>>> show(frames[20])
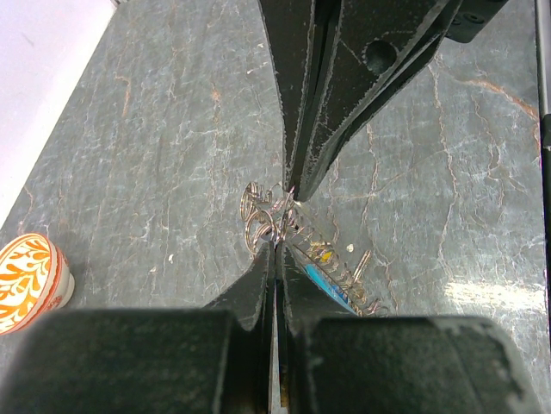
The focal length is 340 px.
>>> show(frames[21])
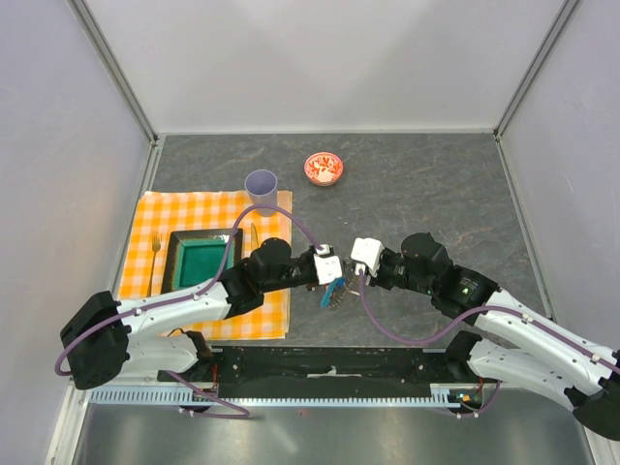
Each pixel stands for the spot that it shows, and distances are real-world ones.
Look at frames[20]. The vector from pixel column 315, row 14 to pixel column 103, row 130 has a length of fifty-four centimetres.
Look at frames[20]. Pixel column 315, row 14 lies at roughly eight centimetres from the camera.
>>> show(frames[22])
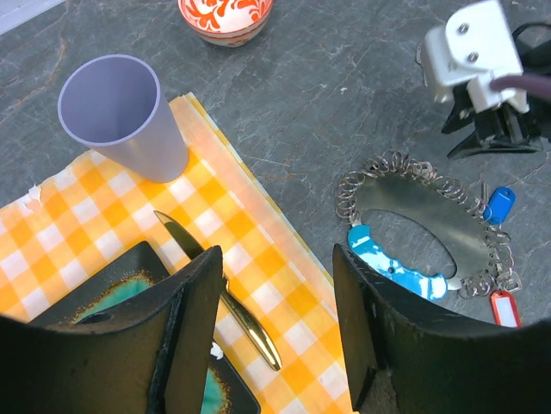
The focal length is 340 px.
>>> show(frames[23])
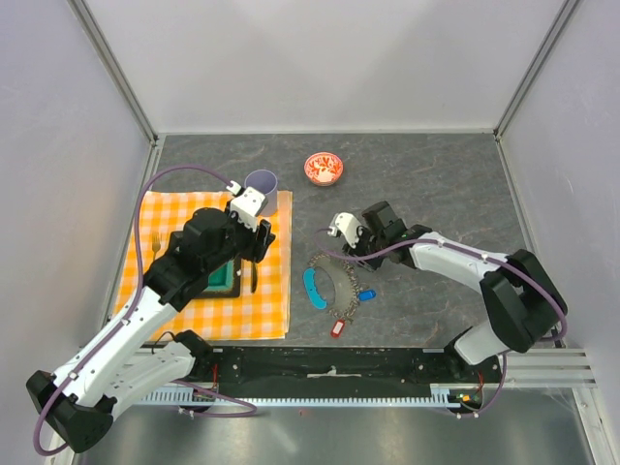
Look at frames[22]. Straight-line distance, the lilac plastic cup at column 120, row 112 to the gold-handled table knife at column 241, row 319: twenty-four centimetres.
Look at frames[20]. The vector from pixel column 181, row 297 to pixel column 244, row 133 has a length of twenty-one centimetres.
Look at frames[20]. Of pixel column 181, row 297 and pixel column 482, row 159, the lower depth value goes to pixel column 482, row 159.
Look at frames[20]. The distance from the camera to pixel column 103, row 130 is fifty-three centimetres.
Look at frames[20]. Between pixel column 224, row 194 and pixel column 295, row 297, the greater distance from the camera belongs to pixel column 224, row 194.
